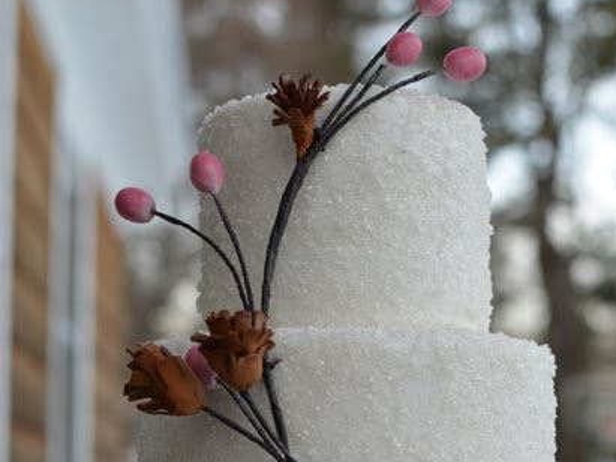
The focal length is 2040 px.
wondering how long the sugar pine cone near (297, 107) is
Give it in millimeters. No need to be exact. ~39 mm.
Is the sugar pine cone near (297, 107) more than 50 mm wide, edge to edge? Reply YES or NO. NO.
